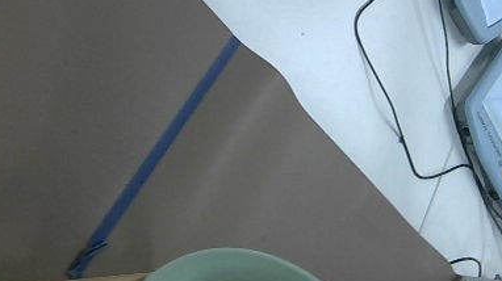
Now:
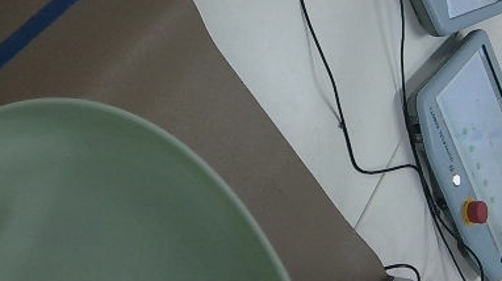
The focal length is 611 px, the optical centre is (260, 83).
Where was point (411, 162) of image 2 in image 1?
[464, 161]
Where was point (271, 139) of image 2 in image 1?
[354, 178]
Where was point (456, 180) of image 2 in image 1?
out of view
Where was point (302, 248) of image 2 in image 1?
[387, 264]
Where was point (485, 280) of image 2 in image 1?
out of view
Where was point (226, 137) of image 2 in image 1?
[320, 183]
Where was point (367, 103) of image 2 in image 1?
[421, 116]
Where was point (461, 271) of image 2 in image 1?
out of view
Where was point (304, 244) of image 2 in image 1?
[388, 260]
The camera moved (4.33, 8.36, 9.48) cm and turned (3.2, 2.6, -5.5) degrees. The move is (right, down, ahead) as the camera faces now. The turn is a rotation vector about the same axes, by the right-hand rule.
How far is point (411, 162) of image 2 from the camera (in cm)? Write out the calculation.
Same point in image 1: (464, 161)
Lens distortion: small
With the camera's turn undone = (464, 161) rotated by (-3.2, -2.6, 5.5) degrees = (425, 212)
Shift in y = 212 - 162 = 50 px
Pixels from centre = 212 - 83 = 129 px
Depth = (focal length * move down - pixels from centre * move ahead) / shift = (611 * 8.36 - 129 * 9.48) / 50 = (5107.96 - 1222.92) / 50 = 3885.04 / 50 = 77.7 cm
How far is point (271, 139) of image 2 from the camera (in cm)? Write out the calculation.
Same point in image 1: (354, 178)
Lens distortion: small
With the camera's turn undone = (354, 178) rotated by (-3.2, -2.6, 5.5) degrees = (315, 220)
Shift in y = 220 - 139 = 81 px
Pixels from centre = 220 - 83 = 137 px
Depth = (focal length * move down - pixels from centre * move ahead) / shift = (611 * 8.36 - 137 * 9.48) / 81 = (5107.96 - 1298.76) / 81 = 3809.2 / 81 = 47.0 cm
